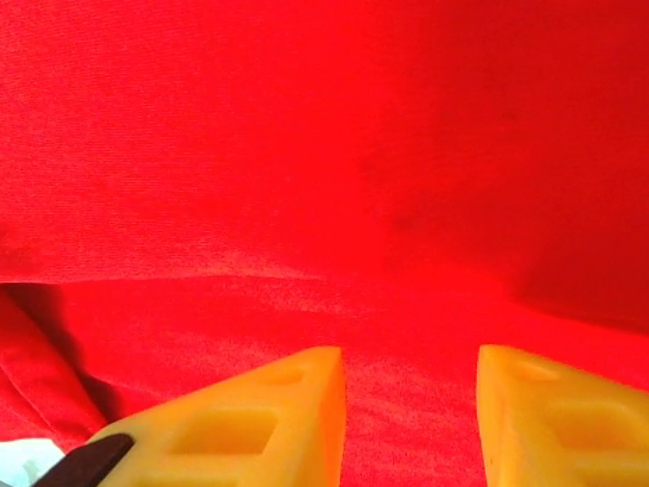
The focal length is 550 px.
The move that takes the tool tip to the red cloth seen at (x=404, y=98), in its own frame, is 0.00 meters to the left, 0.04 meters up and 0.02 meters forward.
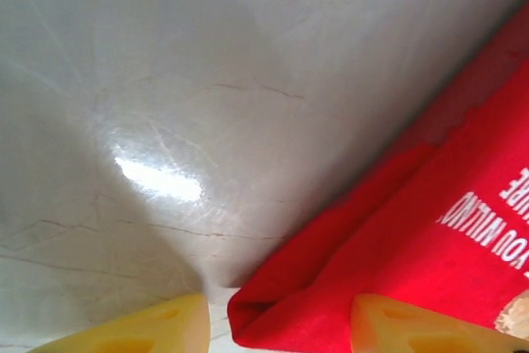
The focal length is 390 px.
The move that takes the tool tip to the red cloth seen at (x=403, y=237), in its own frame, is 0.03 meters to the right, 0.02 meters up and 0.00 meters forward.
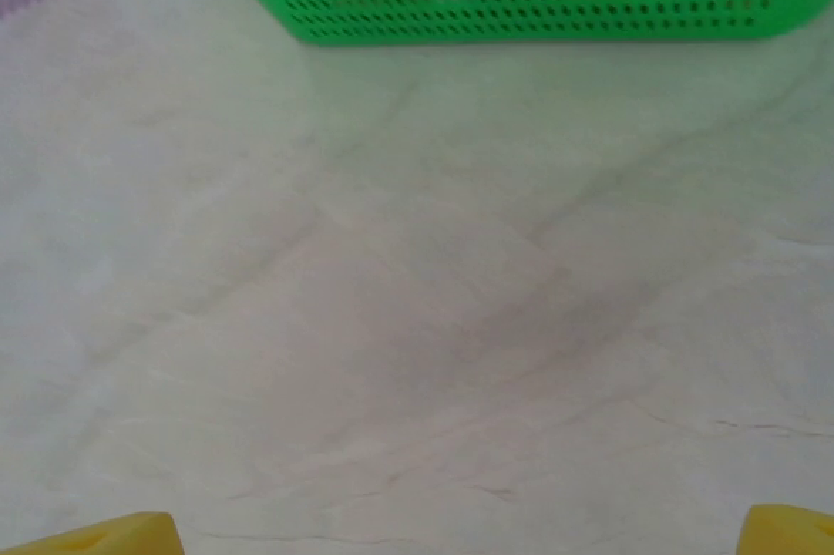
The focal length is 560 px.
The move that takes the tool tip to the basket seen at (x=323, y=13), in its own frame, is 0.07 meters to the left, 0.09 meters up and 0.29 meters forward.
